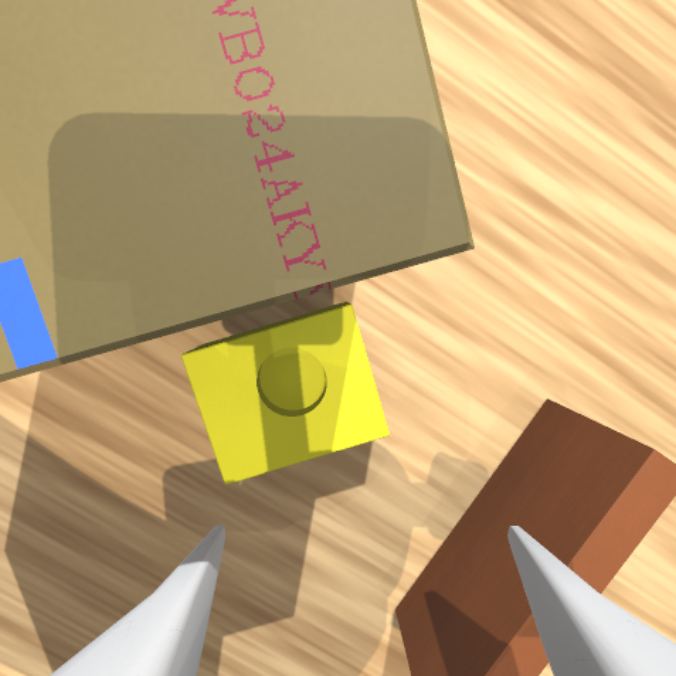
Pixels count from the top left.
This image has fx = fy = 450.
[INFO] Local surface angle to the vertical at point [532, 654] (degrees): 90°
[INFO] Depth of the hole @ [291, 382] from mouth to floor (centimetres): 0.9 cm
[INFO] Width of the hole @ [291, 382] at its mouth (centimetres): 2.5 cm
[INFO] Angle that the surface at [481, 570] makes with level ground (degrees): 90°
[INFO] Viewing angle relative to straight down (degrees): 7°
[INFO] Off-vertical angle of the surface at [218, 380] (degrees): 90°
